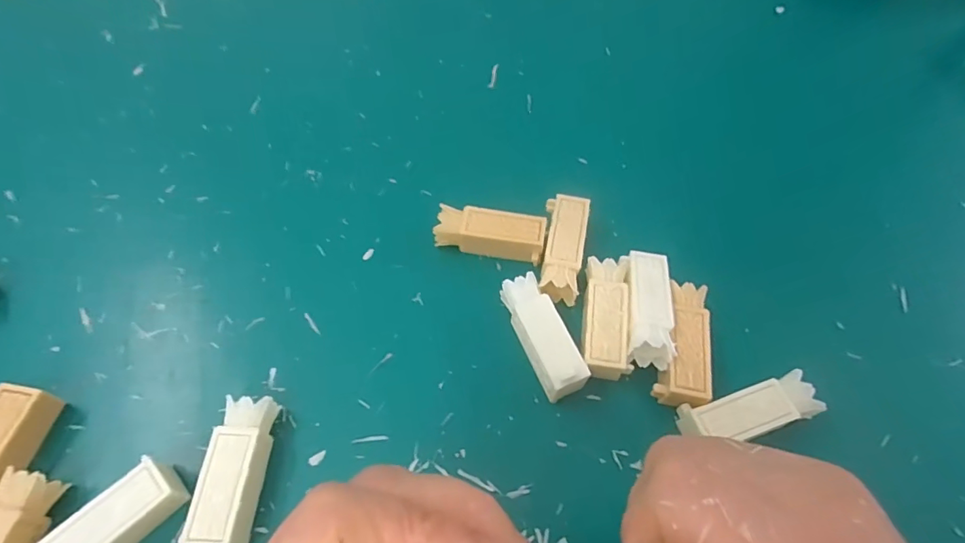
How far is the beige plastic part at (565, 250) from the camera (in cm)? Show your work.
Endpoints: (570, 195), (555, 302)
Real span ≈ 6.1 cm
Span in the image = sqrt((570 - 555)^2 + (302 - 195)^2) = 108 px
Focal length ≈ 500 px
Distance = focal length * real span / span in the image = 500 * 6.1 / 108 = 28.2 cm
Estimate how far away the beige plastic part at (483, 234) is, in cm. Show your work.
Endpoints: (433, 228), (544, 246)
Real span ≈ 6.4 cm
Span in the image = sqrt((544 - 433)^2 + (246 - 228)^2) = 112 px
Distance = focal length * real span / span in the image = 500 * 6.4 / 112 = 28.6 cm
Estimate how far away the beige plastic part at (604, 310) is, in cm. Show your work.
Endpoints: (604, 259), (608, 380)
Real span ≈ 6.2 cm
Span in the image = sqrt((608 - 604)^2 + (380 - 259)^2) = 121 px
Distance = focal length * real span / span in the image = 500 * 6.2 / 121 = 25.6 cm
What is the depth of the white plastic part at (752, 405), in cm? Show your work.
Endpoints: (681, 433), (816, 391)
Real span ≈ 6.6 cm
Span in the image = sqrt((816 - 681)^2 + (433 - 391)^2) = 141 px
Distance = focal length * real span / span in the image = 500 * 6.6 / 141 = 23.4 cm
